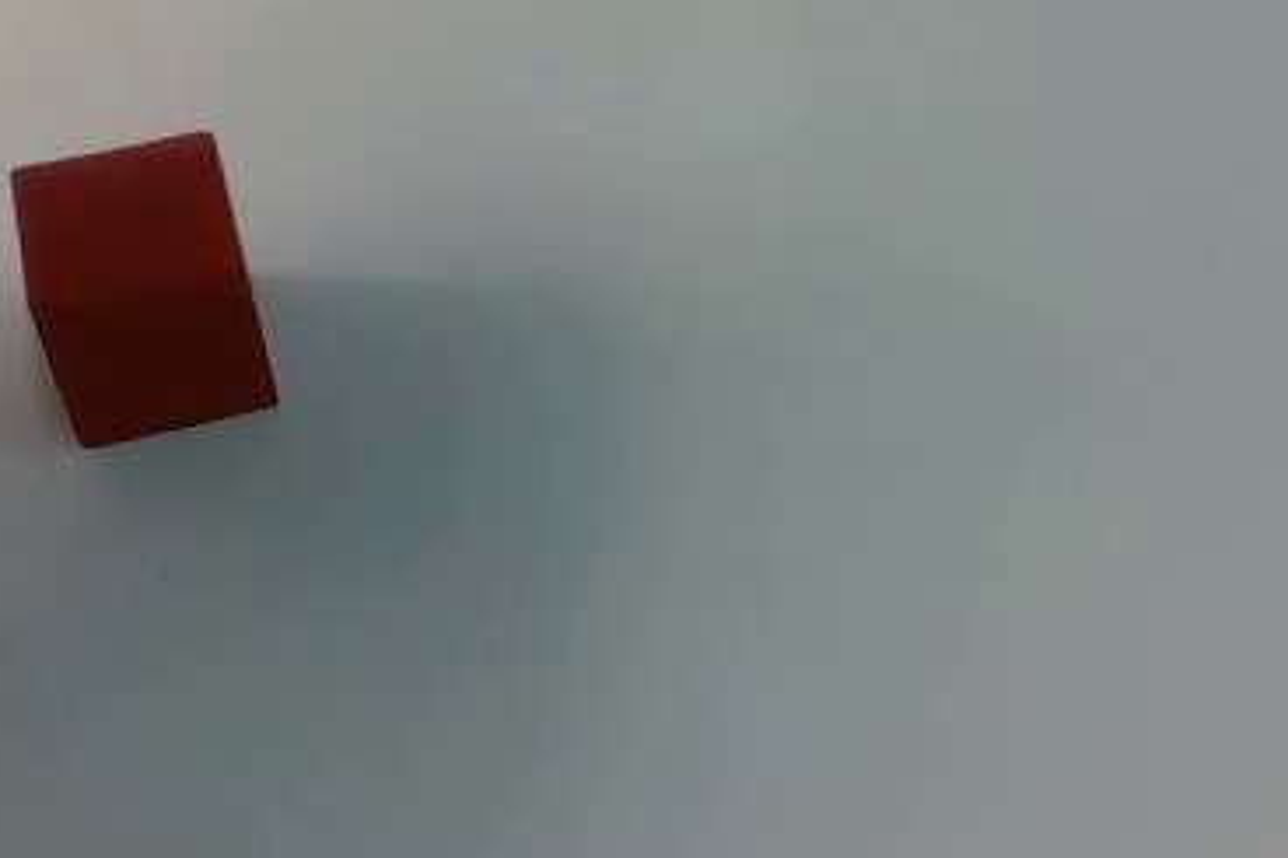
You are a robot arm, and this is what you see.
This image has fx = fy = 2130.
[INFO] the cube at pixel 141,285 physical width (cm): 5
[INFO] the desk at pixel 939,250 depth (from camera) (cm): 54
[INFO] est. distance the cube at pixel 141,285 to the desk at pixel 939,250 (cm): 20
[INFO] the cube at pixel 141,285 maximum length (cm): 7
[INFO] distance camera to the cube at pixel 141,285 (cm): 48
